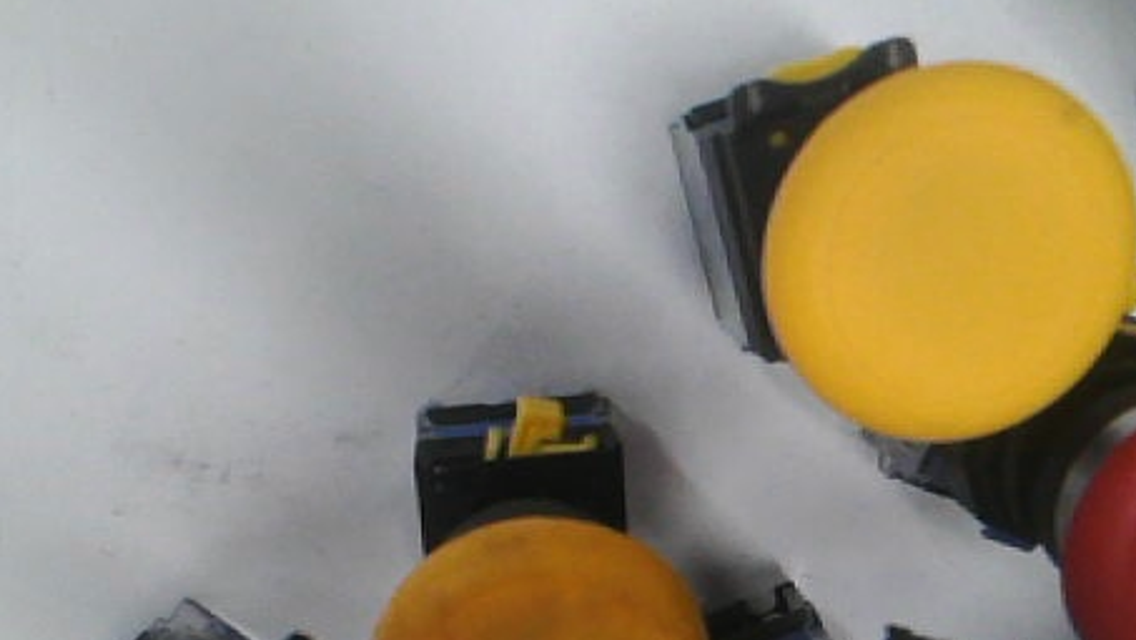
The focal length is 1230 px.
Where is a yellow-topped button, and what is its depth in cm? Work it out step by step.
Location: (951, 234)
Endpoints: (813, 387), (1090, 110)
Size in the image = √((1090 - 813)² + (387 - 110)²) = 392 px
Real size ≈ 3.8 cm
Depth = focal length · real size / size in the image = 1230 · 3.8 / 392 = 11.9 cm
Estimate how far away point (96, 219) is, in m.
0.186
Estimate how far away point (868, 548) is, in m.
0.215
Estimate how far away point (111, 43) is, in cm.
18.0
